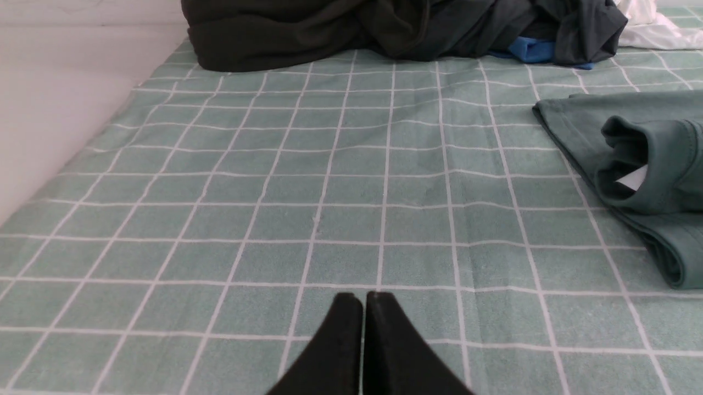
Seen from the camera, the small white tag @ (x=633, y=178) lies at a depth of 31.0 centimetres.
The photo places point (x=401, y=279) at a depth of 30.6 centimetres.
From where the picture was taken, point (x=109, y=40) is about 72.6 centimetres away.
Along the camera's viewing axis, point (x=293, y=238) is 33.9 centimetres out.
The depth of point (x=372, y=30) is 55.7 centimetres.
